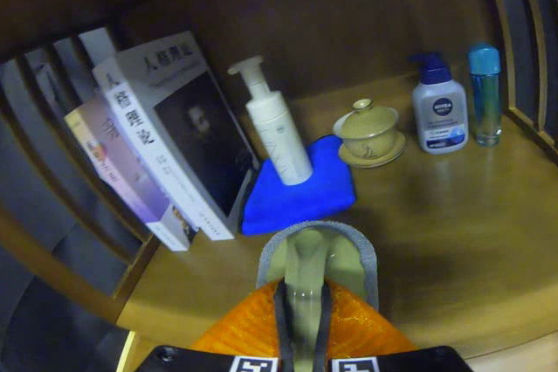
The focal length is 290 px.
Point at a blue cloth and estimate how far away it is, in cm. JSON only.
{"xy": [281, 205], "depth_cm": 31.7}
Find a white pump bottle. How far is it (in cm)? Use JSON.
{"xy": [265, 106], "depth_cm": 30.5}
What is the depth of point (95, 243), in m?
0.276
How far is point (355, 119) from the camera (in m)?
0.343
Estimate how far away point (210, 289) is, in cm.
26.5
